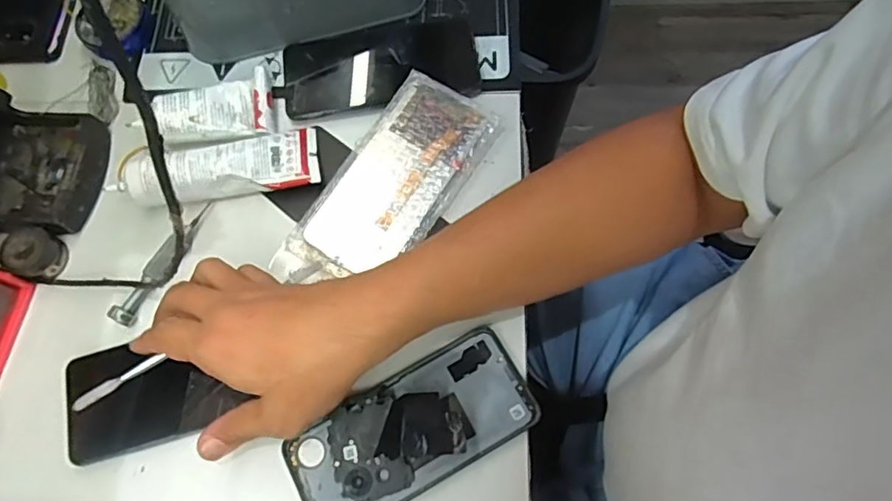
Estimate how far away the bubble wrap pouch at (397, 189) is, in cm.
44.4
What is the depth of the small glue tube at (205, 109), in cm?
47.1
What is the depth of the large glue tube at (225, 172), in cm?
45.1
